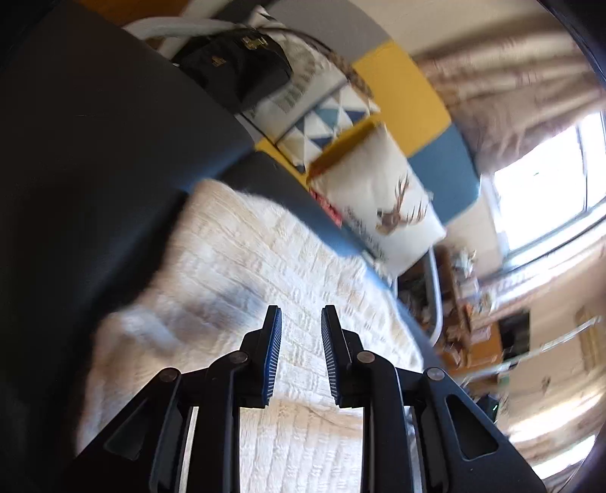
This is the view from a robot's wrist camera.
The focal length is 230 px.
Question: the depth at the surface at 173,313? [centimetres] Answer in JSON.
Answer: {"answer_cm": 11.0}

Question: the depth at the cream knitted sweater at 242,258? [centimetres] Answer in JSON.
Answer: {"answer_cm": 16.6}

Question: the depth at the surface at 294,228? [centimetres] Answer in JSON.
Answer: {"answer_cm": 23.4}

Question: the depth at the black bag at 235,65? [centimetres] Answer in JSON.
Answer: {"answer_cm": 41.0}

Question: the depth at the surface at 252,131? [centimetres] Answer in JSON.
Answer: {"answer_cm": 60.4}

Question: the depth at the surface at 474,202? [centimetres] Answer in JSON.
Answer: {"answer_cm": 80.5}

